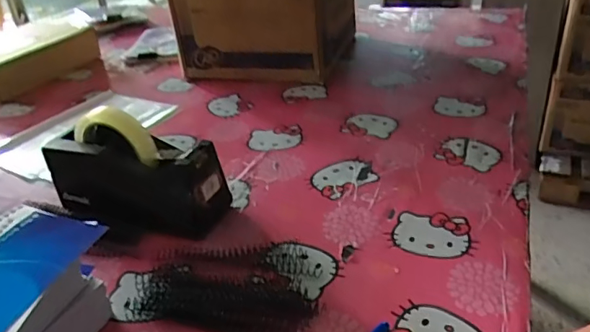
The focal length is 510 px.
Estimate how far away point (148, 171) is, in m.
0.54
